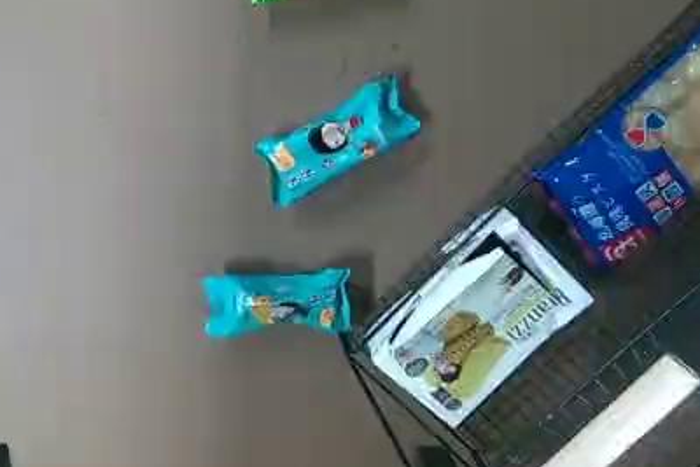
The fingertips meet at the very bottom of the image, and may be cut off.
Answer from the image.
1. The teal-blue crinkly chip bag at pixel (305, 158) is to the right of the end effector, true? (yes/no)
Yes
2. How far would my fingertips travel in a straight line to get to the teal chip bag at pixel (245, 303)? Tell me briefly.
Close to 394 mm.
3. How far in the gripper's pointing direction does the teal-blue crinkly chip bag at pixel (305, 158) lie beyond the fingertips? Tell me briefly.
Around 383 mm forward.
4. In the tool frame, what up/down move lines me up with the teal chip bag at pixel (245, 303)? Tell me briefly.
Go 63 mm down.
